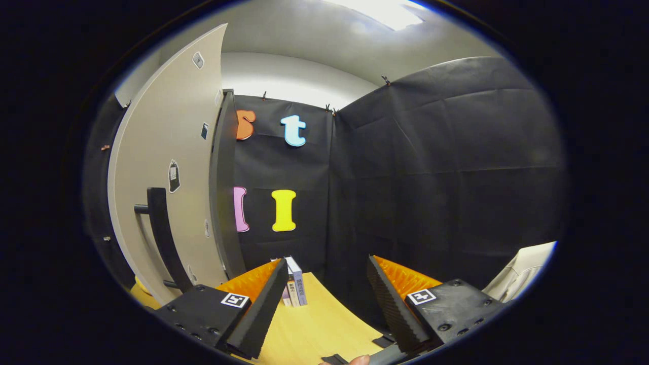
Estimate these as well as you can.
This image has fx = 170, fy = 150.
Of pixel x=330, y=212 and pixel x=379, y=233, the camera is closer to pixel x=379, y=233.
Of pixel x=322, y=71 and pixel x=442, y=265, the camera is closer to pixel x=442, y=265.
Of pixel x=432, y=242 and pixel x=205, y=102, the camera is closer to pixel x=205, y=102.
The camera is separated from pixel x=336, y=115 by 1060 millimeters.
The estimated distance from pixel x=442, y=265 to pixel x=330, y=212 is 736 millimeters.
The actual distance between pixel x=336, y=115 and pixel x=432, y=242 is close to 1044 millimeters.
